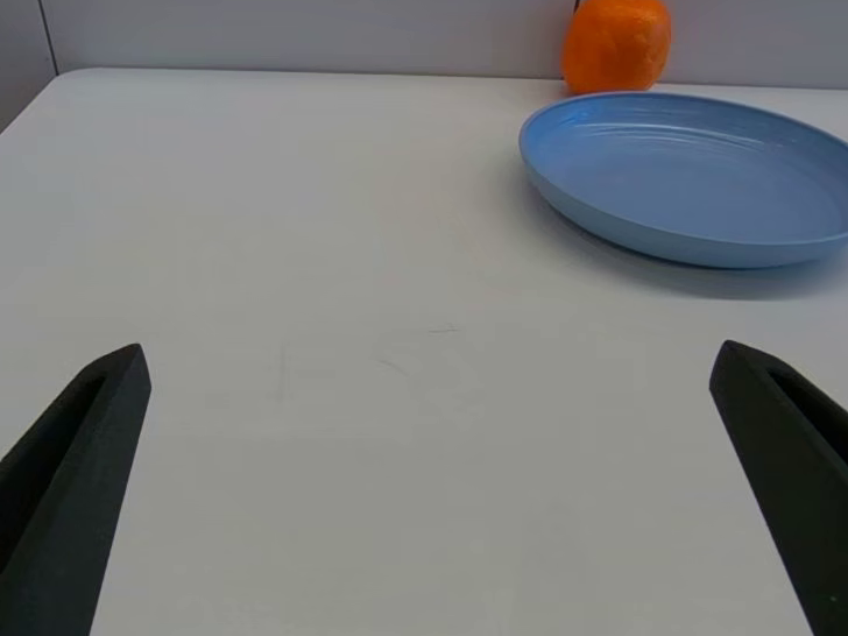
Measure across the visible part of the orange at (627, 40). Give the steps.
Physical size ≈ 7.0 cm
Edges: (565, 40), (670, 40)
Apparent size = 670 - 565 = 105 px
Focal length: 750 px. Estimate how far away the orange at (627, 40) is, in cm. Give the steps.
Distance from the camera = focal length · physical size / apparent size = 750 · 7.0 / 105 = 50.0 cm
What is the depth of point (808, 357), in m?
0.328
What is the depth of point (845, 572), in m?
0.087
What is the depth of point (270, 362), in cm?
31.4
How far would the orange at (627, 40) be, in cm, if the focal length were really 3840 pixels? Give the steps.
Distance from the camera = focal length · physical size / apparent size = 3840 · 7.0 / 105 = 256.0 cm
